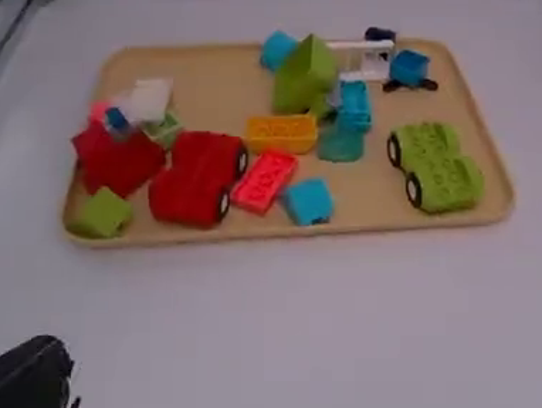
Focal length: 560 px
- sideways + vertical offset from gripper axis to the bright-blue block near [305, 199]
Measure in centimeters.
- Left by 2.5 cm, down by 15.1 cm.
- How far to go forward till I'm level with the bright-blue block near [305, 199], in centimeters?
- 31.9 cm.
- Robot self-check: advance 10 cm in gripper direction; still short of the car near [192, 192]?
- Yes.
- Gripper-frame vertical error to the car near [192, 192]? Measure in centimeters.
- Down by 14.4 cm.
